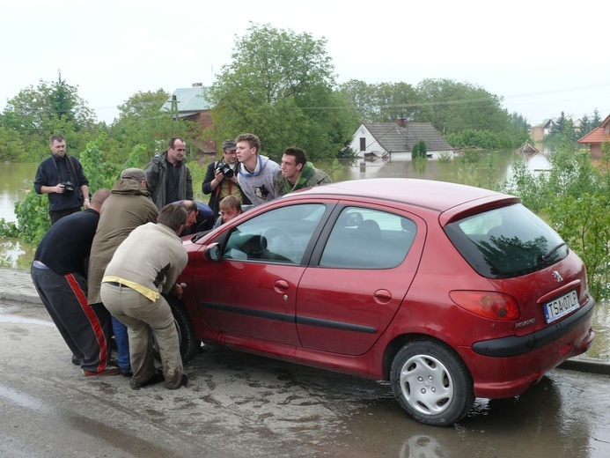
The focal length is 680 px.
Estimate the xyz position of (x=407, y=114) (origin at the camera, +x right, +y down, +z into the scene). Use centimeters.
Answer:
(1146, -1279, 7675)

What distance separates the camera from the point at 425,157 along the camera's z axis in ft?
164

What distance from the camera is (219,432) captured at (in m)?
4.75

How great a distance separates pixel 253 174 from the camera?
773 centimetres

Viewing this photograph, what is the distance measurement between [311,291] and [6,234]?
53.7 ft

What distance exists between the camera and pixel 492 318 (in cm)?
430

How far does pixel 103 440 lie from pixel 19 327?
3600 millimetres

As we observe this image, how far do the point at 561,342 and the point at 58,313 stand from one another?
162 inches

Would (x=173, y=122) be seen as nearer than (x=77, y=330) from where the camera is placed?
No

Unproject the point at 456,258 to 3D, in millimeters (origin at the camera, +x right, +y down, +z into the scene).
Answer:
(991, 193, 4477)

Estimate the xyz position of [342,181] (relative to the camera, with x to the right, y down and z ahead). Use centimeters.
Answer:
(32, -40, 585)

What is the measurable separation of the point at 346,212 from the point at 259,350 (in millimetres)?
1371

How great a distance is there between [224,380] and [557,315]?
277 centimetres

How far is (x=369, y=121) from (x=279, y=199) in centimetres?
7452

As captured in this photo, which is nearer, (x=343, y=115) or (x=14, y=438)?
(x=14, y=438)

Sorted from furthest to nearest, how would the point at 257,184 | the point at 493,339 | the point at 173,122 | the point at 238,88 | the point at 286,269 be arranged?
the point at 238,88, the point at 173,122, the point at 257,184, the point at 286,269, the point at 493,339

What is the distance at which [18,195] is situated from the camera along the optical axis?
109 ft

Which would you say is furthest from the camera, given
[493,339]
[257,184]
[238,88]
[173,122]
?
[238,88]

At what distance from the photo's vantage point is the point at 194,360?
6383mm

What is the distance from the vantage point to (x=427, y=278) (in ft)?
14.8

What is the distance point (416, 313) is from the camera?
453 cm

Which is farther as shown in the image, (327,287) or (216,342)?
(216,342)

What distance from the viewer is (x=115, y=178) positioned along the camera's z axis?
15.2 metres
